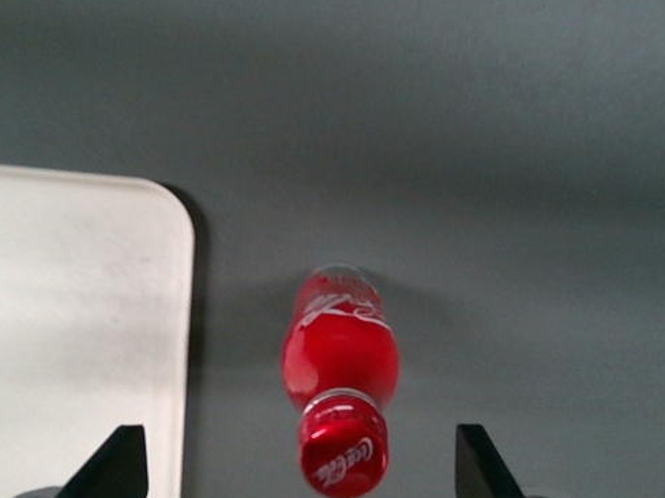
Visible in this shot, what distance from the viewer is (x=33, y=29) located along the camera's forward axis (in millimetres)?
308

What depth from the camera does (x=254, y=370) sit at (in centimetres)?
34.1

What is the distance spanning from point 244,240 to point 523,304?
0.184m

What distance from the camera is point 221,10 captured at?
1.017ft

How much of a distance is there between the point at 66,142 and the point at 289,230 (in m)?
0.146

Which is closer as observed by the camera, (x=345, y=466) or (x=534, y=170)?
(x=345, y=466)

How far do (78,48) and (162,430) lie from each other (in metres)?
0.246

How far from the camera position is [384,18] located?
314 mm

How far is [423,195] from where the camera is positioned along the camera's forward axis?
0.329 m

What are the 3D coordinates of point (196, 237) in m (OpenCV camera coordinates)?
(-0.085, -0.007, 0.328)

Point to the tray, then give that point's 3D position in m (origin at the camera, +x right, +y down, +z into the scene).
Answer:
(7,335), at (-0.209, 0.056, 0.333)

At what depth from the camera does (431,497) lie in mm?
357

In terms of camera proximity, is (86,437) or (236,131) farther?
(86,437)

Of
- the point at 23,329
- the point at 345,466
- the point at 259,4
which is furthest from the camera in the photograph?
the point at 23,329

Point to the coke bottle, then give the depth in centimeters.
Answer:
[341, 369], 19.2 centimeters

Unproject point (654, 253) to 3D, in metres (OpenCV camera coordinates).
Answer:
(0.208, 0.003, 0.338)

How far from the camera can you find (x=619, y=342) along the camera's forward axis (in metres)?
0.346

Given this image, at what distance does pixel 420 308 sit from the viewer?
33.9 cm

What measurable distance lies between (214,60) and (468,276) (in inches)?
8.10
